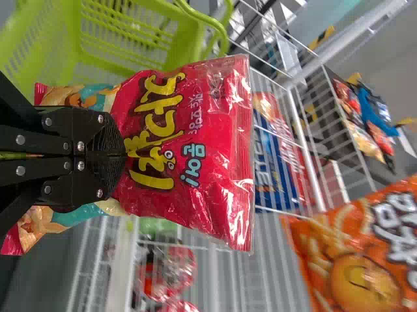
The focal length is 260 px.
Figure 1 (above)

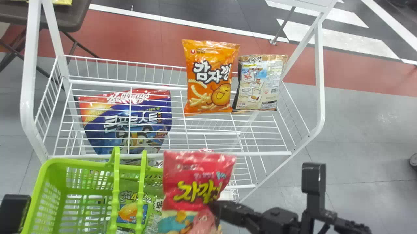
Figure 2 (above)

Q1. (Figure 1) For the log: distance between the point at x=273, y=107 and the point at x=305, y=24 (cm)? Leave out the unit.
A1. 240.6

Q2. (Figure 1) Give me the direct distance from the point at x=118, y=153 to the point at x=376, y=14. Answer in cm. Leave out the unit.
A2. 55.2

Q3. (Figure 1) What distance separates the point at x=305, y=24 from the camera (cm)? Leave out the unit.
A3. 251.8

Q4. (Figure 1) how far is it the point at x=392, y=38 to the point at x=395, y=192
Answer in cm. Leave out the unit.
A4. 180.0

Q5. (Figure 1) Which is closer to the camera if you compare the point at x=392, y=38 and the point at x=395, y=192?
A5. point at x=395, y=192

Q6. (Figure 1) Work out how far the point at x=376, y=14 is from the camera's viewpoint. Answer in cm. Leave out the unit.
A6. 47.8

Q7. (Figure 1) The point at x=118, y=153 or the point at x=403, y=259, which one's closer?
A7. point at x=118, y=153

